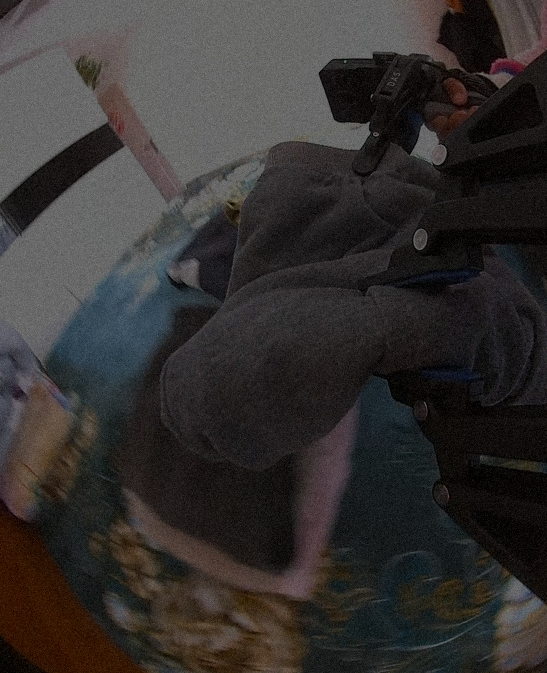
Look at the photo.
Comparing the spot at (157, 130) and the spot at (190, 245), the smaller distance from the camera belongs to the spot at (190, 245).
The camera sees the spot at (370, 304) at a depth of 9 centimetres.
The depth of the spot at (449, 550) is 19 centimetres.
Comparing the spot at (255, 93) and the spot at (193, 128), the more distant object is the spot at (193, 128).
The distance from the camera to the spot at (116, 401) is 61 centimetres.
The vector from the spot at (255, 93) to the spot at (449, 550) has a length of 301 centimetres.
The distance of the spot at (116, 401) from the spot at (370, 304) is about 69 centimetres.
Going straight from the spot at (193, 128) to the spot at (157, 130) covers 47 centimetres.
